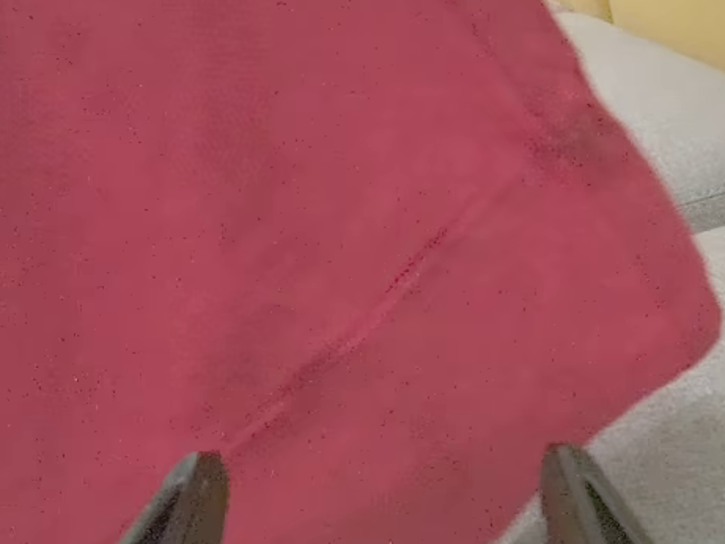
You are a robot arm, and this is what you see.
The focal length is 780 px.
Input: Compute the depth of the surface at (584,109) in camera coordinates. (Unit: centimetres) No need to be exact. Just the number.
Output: 20
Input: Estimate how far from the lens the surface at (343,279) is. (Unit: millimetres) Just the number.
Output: 196
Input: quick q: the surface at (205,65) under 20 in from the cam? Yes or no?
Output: Yes.
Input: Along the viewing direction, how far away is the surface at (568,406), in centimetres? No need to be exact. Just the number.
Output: 22
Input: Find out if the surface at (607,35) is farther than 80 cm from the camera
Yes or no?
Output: Yes.
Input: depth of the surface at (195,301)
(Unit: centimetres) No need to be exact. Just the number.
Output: 19
